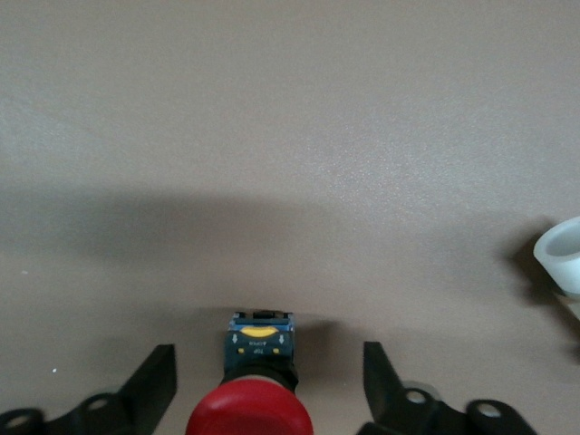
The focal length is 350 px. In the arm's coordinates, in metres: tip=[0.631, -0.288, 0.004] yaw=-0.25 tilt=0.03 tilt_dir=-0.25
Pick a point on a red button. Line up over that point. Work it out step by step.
Red button: at (245, 407)
Going straight down, the gripper lands at: (271, 342)
Error right in the image ≈ -0.006 m
Error up in the image ≈ 0.014 m, after correcting for the viewing angle (in raw pixels, the point is below the landing spot)
Image right, in the arm's axes = (cos(yaw), sin(yaw)) = (cos(-0.25), sin(-0.25)) = (0.969, -0.247)
Image up, in the arm's axes = (-sin(yaw), cos(yaw)) = (0.247, 0.969)
Move = error right × image right + error up × image up = -0.006 × (0.969, -0.247) + 0.014 × (0.247, 0.969) = (-0.002, 0.015) m
New position = tip + move = (0.631, -0.288) + (-0.002, 0.015) = (0.629, -0.273) m
Distance to move = √((-0.002)² + 0.015²) = 0.015 m
Lined up to begin with (within 0.02 m)? 0.015 < 0.02, so yes
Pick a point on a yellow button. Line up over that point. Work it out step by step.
Yellow button: at (252, 331)
Going straight down, the gripper lands at: (271, 342)
Error right in the image ≈ -0.006 m
Error up in the image ≈ 0.021 m
Image right, in the arm's axes = (cos(yaw), sin(yaw)) = (cos(-0.25), sin(-0.25)) = (0.969, -0.247)
Image up, in the arm's axes = (-sin(yaw), cos(yaw)) = (0.247, 0.969)
Move = error right × image right + error up × image up = -0.006 × (0.969, -0.247) + 0.021 × (0.247, 0.969) = (-0.001, 0.022) m
New position = tip + move = (0.631, -0.288) + (-0.001, 0.022) = (0.630, -0.266) m
Distance to move = √((-0.001)² + 0.022²) = 0.022 m
Lined up to begin with (within 0.02 m)? 0.022 ≥ 0.02, so no
